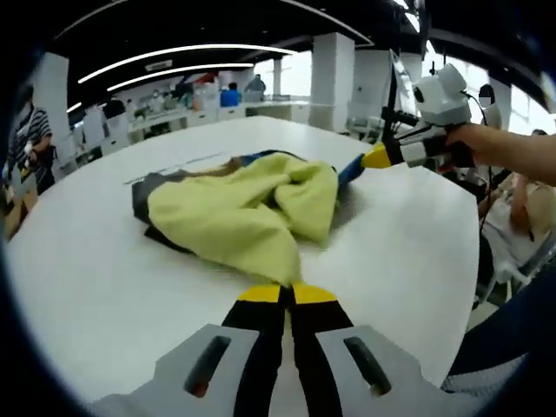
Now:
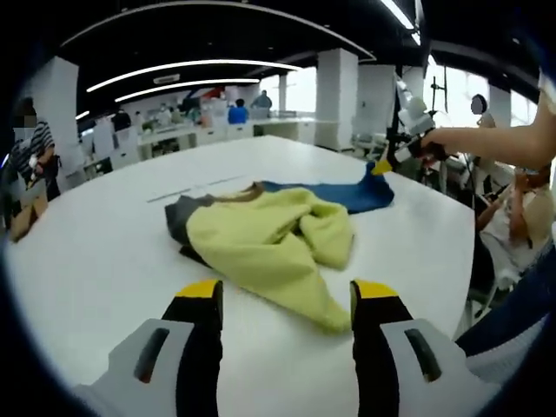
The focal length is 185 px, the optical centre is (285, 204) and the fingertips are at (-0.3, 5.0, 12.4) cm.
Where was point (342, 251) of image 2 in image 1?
[322, 222]
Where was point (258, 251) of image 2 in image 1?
[224, 225]
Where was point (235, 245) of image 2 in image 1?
[200, 220]
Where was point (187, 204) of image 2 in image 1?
[154, 180]
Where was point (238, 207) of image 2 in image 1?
[211, 181]
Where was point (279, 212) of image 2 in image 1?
[253, 183]
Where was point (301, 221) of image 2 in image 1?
[277, 191]
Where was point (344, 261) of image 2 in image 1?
[325, 236]
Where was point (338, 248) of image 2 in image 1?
[316, 217]
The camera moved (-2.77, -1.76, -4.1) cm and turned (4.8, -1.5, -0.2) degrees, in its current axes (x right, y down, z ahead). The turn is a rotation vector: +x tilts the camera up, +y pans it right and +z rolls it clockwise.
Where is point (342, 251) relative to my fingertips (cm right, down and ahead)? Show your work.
Same point in image 1: (322, 222)
Lens distortion: too large to triangulate
Estimated depth ≈ 22.8 cm
Right of the camera ≈ 7.4 cm
Down from the camera ≈ 6.1 cm
From the fingertips = (right, down, depth) - fingertips = (7.4, 6.1, 22.8) - (-0.3, 5.0, 12.4) = (7.7, 1.1, 10.4) cm
Would closing now pinch that exact spot? no
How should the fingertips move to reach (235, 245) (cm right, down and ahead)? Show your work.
Same point in image 1: (200, 220)
Lens distortion: too large to triangulate
Estimated depth ≈ 19.9 cm
Right of the camera ≈ -5.6 cm
Down from the camera ≈ 4.6 cm
From the fingertips = (right, down, depth) - fingertips = (-5.6, 4.6, 19.9) - (-0.3, 5.0, 12.4) = (-5.3, -0.4, 7.5) cm
Would closing now pinch that exact spot? no
